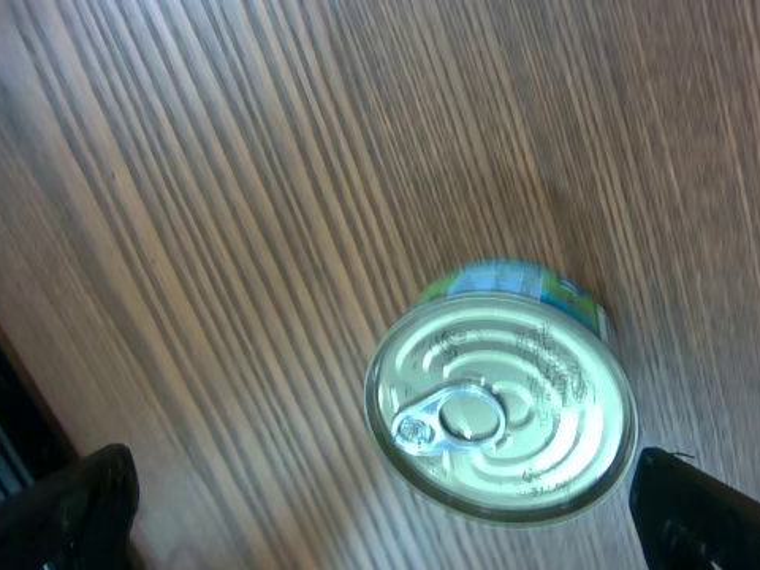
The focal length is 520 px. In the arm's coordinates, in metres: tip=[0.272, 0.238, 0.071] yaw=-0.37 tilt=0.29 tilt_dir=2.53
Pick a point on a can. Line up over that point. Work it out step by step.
Can: pixel (501, 404)
Spot straight below the gripper: (435, 350)
Error right in the image ~ 0.018 m
Error up in the image ~ -0.013 m
Image right, in the arm's axes = (cos(yaw), sin(yaw)) = (cos(-0.37), sin(-0.37)) = (0.932, -0.362)
Image up, in the arm's axes = (-sin(yaw), cos(yaw)) = (0.362, 0.932)
Move = error right * image right + error up * image up = 0.018 * (0.932, -0.362) + (-0.013) * (0.362, 0.932) = (0.012, -0.019) m
Goal = tip + move = (0.272, 0.238) + (0.012, -0.019) = (0.284, 0.219) m
Length of the move = sqrt(0.012**2 + (-0.019)**2) = 0.022 m
Lined up before moving (within 0.02 m)? 0.022 >= 0.02, so no
